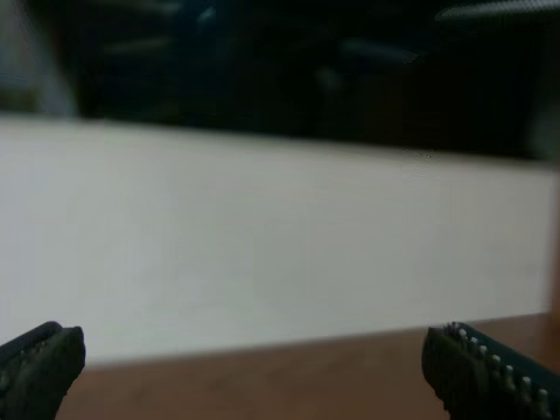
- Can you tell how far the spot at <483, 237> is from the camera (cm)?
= 89.4
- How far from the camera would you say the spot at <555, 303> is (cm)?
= 98.2
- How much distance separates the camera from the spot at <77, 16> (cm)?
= 58.6
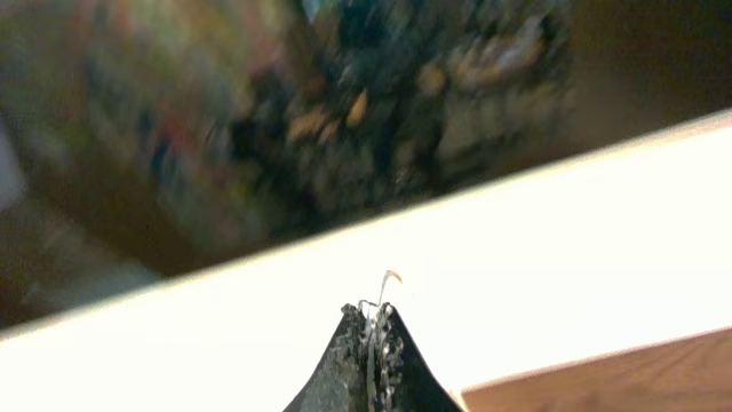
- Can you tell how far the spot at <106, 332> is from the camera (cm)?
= 63.5
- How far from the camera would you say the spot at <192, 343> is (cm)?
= 64.7
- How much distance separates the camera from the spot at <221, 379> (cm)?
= 69.3
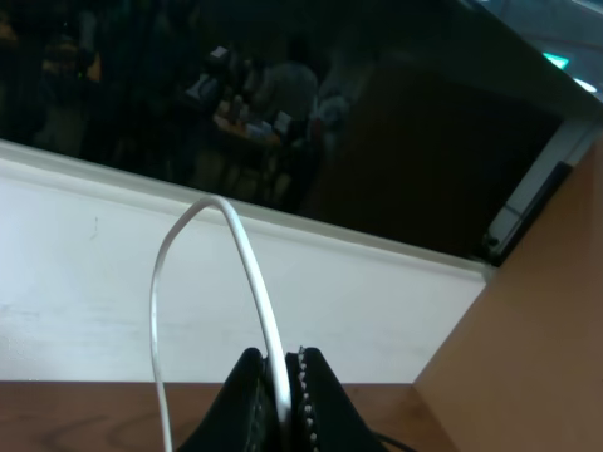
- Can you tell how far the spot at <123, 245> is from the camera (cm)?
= 57.3
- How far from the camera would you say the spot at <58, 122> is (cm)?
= 52.9
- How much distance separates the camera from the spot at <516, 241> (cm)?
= 97.4
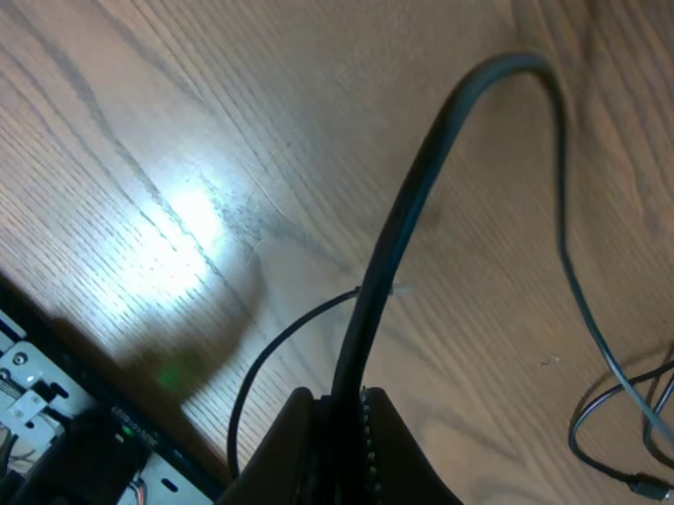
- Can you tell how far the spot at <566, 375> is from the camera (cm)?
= 35.4
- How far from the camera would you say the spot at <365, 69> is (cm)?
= 29.4
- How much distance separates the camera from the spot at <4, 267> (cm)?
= 33.4
